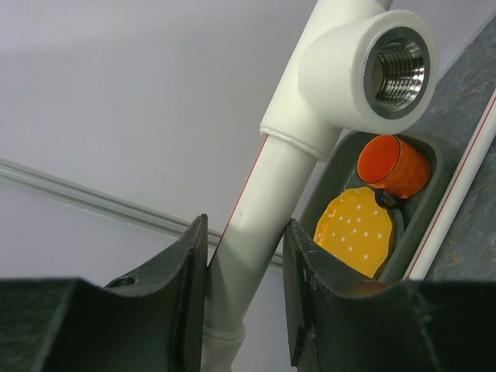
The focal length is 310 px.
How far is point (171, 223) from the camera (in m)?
0.648
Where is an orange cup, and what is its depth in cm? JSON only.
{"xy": [390, 166], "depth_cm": 47.2}
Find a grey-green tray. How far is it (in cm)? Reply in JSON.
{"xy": [339, 176], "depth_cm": 64.2}
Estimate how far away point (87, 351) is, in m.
0.039
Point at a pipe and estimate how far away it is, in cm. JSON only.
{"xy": [484, 132], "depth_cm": 42.4}
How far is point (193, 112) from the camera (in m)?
0.551
